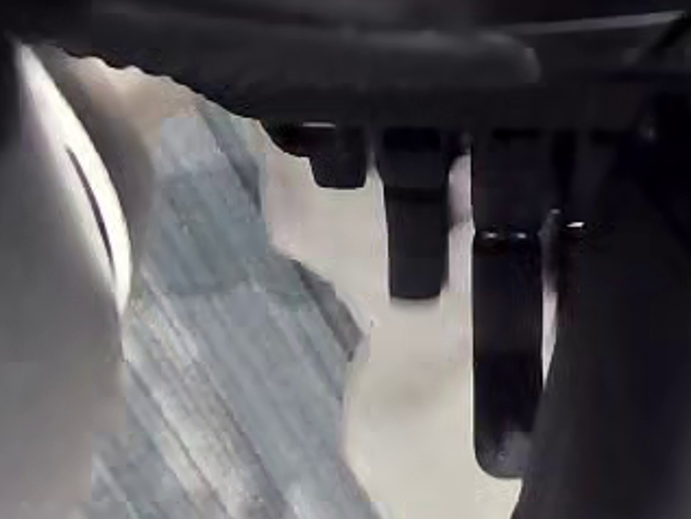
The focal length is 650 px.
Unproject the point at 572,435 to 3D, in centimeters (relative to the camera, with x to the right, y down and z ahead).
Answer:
(2.3, 1.8, 6.4)

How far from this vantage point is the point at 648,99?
0.060 meters

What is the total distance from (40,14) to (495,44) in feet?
0.142

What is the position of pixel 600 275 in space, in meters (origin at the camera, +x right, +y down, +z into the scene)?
(0.024, 0.002, 0.059)

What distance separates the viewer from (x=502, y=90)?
0.065 m

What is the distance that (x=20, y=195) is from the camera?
130 mm

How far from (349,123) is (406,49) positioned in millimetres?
29

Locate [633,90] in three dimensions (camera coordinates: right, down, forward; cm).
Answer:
(2.9, -1.7, 6.0)

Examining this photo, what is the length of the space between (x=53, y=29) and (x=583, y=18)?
0.168ft

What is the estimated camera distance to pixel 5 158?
0.408 feet

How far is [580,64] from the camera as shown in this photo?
5.7cm

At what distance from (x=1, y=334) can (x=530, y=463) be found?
10.1cm

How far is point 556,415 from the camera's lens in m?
0.067

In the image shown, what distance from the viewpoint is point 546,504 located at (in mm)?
69

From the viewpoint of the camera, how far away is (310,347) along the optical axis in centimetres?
75.9

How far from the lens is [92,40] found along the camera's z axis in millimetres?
69

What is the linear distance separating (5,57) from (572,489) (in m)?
0.111
